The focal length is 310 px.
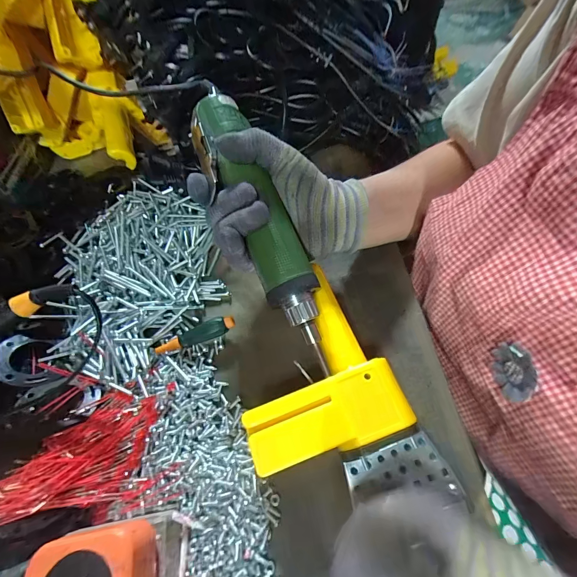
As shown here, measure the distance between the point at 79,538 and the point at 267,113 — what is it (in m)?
0.40

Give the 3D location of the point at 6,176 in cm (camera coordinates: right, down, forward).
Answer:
(-35.1, -14.0, 38.3)

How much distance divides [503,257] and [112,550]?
290 millimetres

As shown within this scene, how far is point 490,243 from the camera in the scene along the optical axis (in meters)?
0.21

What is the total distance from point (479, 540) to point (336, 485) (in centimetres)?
9.4

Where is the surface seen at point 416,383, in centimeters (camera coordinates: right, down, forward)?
(10.4, 7.7, 25.0)

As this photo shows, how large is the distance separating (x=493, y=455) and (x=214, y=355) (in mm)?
241

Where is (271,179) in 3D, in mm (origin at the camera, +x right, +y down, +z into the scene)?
(-14, -89, 251)

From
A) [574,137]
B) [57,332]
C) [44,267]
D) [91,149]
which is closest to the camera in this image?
[574,137]

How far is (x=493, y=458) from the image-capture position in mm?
238

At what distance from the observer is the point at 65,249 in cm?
33.4

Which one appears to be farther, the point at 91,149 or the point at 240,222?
the point at 91,149

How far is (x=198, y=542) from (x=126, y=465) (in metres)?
0.08

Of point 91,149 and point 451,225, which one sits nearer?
point 451,225

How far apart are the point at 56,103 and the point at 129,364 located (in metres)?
0.43

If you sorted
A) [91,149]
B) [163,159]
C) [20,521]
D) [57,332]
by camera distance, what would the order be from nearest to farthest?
[20,521], [57,332], [163,159], [91,149]

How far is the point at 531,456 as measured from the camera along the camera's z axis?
0.20 meters

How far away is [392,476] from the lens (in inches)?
7.96

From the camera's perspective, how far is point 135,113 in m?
0.39

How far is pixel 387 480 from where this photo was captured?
0.20m

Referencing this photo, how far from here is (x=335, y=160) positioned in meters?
0.41

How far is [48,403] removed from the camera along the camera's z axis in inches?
9.68
